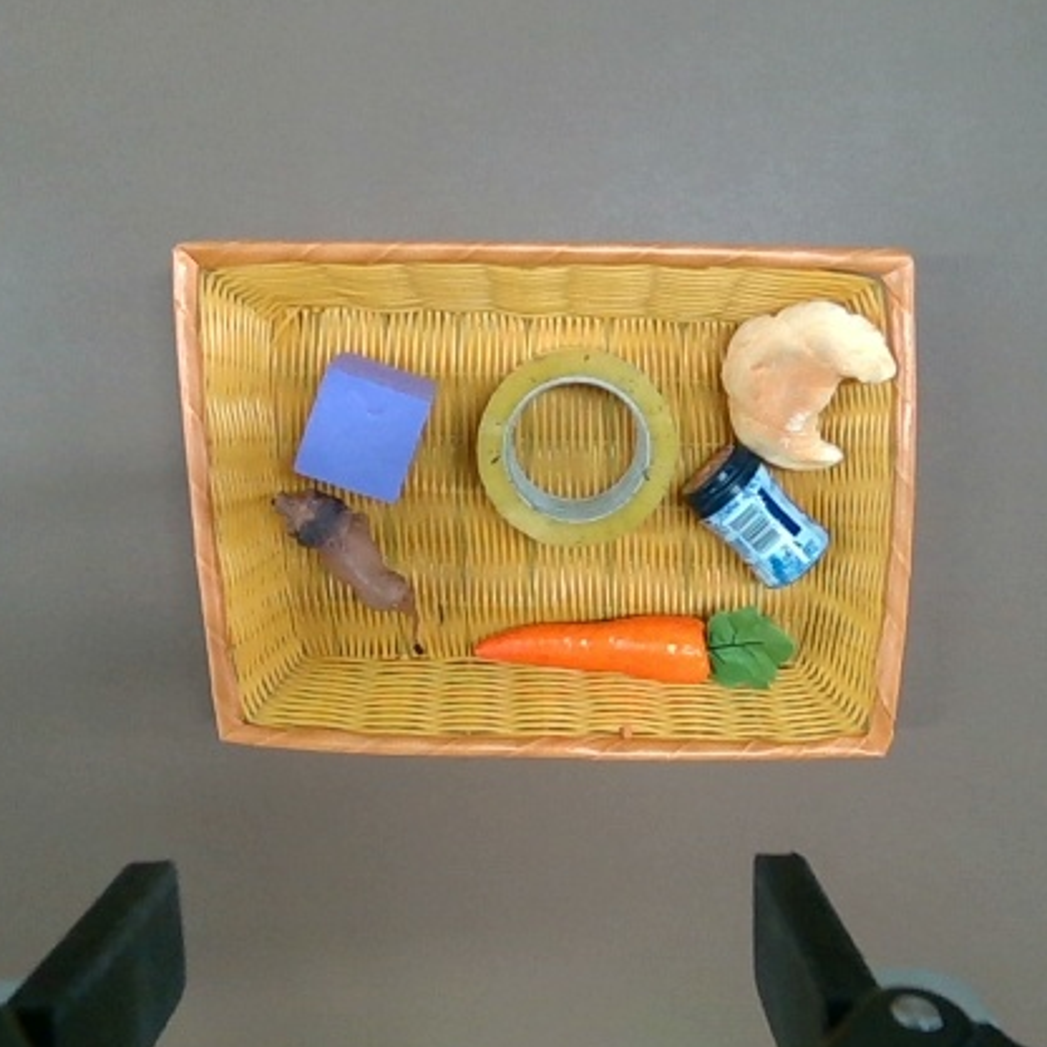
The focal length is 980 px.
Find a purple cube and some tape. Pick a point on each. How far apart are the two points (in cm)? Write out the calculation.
Purple cube: at (363, 431), depth: about 52.8 cm
Tape: at (554, 519), depth: about 56.6 cm
Offset in the image plane: about 11.5 cm
Depth offset = 56.6 - 52.8 = 3.8 cm
Total distance = sqrt(offset in the image plane^2 + depth offset^2) = sqrt(11.5^2 + 3.8^2) = 12.1 cm
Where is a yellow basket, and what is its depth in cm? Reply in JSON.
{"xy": [313, 670], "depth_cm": 60.2}
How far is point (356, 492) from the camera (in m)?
0.538
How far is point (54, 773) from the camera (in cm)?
63.3
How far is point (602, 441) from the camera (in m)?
0.590
